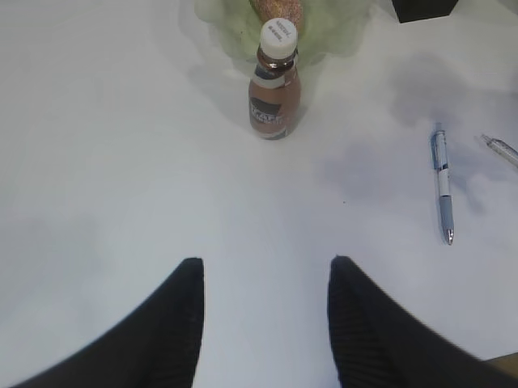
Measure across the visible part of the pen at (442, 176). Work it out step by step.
Actual span ≈ 15.1 cm
Edge pixels: (437, 123), (449, 244)
Span in pixels = √((449 - 437)² + (244 - 123)²) = 122 px
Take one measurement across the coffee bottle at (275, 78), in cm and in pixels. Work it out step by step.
Actual span ≈ 4.6 cm
Edge pixels: (252, 78), (298, 78)
Span in pixels = 298 - 252 = 46 px
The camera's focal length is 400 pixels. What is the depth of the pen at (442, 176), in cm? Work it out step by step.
Depth = focal length × actual span / span in pixels = 400 × 15.1 / 122 = 49.5 cm
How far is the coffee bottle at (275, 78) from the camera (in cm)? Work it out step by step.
Depth = focal length × actual span / span in pixels = 400 × 4.6 / 46 = 40.0 cm
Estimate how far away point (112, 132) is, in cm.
49.3
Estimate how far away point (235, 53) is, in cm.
52.6
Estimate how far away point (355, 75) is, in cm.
52.0
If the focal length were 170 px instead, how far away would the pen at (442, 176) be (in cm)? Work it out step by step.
Depth = focal length × actual span / span in pixels = 170 × 15.1 / 122 = 21.0 cm
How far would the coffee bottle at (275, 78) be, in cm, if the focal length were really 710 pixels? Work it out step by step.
Depth = focal length × actual span / span in pixels = 710 × 4.6 / 46 = 71.0 cm
